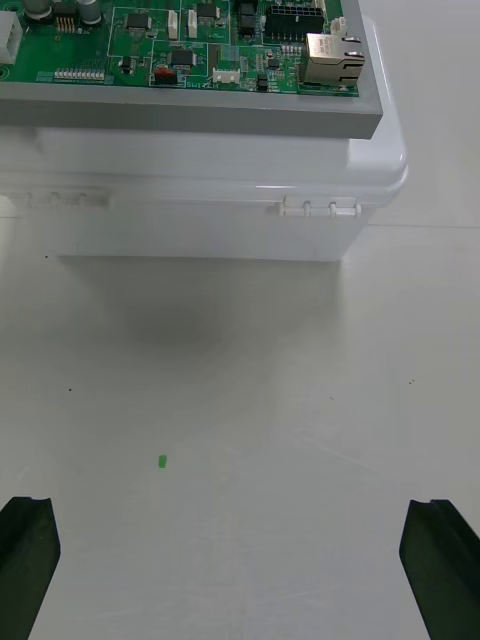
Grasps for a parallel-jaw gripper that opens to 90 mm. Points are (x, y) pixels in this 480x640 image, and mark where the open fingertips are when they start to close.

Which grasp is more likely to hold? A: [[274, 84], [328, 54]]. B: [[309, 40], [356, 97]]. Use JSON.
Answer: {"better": "B", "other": "finger_hits_object"}

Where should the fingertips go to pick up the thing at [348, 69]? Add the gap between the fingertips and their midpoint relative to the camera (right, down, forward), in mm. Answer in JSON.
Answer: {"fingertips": [[279, 56], [376, 82]], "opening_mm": 47, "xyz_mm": [43, -117, 181]}

